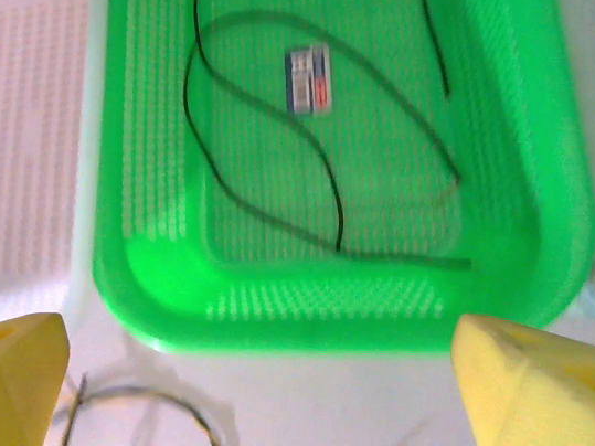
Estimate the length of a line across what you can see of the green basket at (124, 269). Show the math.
Physical size ≈ 25.6 cm
Edges: (98, 134), (582, 134)
Size in pixels = 582 - 98 = 484 px
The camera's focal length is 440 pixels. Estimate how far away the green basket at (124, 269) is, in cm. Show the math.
Depth = focal length * physical size / size in pixels = 440 * 25.6 / 484 = 23.3 cm
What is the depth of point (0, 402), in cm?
7.3
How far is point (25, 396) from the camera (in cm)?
8.0
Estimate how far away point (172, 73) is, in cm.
34.1
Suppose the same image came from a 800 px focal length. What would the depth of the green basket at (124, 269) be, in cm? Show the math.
Depth = focal length * physical size / size in pixels = 800 * 25.6 / 484 = 42.3 cm
